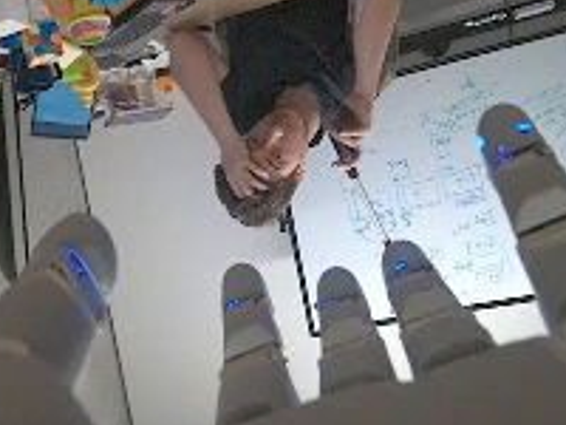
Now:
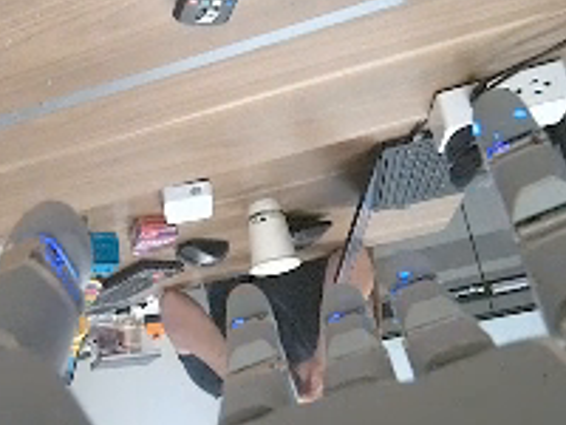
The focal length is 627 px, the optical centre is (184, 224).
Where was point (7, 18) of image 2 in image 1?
out of view
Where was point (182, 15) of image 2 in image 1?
out of view
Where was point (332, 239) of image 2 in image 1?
out of view
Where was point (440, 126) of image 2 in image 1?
out of view
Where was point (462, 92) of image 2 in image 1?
out of view
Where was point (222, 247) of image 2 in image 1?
out of view
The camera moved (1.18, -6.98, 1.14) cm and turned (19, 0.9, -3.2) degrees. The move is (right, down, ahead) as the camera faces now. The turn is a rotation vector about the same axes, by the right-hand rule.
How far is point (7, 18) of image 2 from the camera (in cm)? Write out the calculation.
Same point in image 1: out of view, so can't triangulate
Depth by eye ≈ 49.5 cm
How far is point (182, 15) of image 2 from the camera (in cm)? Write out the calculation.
Same point in image 1: out of view, so can't triangulate
Depth by eye ≈ 49.0 cm
